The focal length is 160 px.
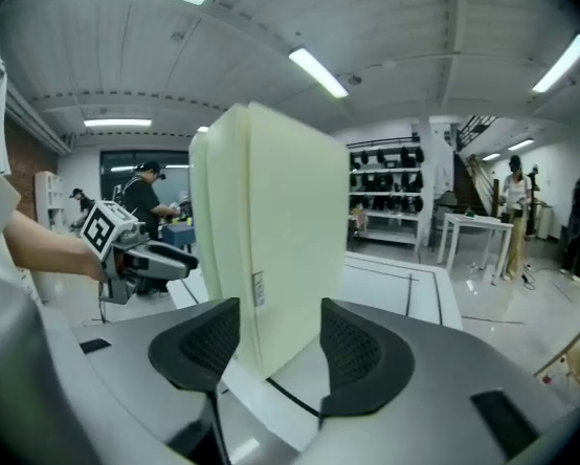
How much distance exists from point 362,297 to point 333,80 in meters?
2.431

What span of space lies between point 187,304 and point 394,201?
3192mm

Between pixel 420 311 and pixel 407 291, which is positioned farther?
pixel 407 291

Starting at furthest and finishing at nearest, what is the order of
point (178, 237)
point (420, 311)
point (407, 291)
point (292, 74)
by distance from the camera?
1. point (292, 74)
2. point (178, 237)
3. point (407, 291)
4. point (420, 311)

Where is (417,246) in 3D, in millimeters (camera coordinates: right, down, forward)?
(2309, 289, 2466)

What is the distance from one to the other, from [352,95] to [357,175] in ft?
5.147

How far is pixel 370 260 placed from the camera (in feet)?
1.867

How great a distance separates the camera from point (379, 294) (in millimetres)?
378

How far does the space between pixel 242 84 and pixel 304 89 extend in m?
1.068

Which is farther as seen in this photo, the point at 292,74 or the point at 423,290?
the point at 292,74

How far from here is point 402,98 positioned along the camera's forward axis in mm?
2116

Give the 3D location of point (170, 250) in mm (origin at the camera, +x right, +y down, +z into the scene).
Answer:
(-228, 39, 258)

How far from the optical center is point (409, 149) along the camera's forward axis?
216.2 centimetres

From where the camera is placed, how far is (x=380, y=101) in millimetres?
2344

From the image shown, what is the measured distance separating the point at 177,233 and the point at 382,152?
3.319m

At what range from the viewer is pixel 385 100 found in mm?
2266

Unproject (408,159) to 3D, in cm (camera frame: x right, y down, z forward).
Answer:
(207.9, -122.1, 222.7)

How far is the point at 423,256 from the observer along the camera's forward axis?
88.83 inches

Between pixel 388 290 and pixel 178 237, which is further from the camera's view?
pixel 178 237

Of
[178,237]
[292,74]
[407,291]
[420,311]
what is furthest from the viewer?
[292,74]

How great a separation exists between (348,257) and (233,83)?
2.949 meters

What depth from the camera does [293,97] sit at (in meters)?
2.406

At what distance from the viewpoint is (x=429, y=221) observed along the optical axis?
8.211 feet
